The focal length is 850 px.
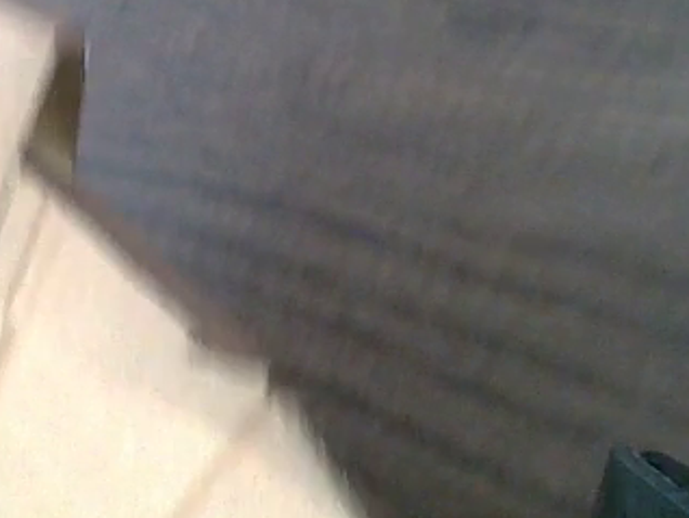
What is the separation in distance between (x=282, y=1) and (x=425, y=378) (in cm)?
10.3

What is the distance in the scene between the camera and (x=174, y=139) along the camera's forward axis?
0.766 feet

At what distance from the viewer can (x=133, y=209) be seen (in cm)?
23.8

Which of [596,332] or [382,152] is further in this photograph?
[382,152]

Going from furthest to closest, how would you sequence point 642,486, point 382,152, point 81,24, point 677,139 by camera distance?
point 81,24 → point 382,152 → point 677,139 → point 642,486

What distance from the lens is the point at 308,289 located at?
0.211 meters

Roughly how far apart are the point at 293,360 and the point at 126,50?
0.107 metres

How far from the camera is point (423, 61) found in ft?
0.661

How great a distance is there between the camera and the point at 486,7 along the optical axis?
0.196m

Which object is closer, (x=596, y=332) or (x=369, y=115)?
(x=596, y=332)

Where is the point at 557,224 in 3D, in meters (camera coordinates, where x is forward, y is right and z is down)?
(0.186, 0.044, -0.008)

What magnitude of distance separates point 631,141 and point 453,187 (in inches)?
1.48

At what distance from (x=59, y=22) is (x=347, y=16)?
10.5 cm

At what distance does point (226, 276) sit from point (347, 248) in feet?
0.117

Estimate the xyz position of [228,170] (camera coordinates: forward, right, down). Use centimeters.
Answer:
(22.5, -3.1, -2.4)

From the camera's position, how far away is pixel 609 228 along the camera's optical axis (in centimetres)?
18.1

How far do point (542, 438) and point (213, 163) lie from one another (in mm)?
107

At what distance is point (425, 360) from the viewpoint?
0.646ft

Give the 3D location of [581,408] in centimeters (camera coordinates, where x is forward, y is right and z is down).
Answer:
(18.2, 4.7, 3.0)

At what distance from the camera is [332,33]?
21.3cm

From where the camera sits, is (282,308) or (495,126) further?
(282,308)

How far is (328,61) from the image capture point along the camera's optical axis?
8.38 inches

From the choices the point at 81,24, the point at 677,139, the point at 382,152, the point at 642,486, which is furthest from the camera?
the point at 81,24
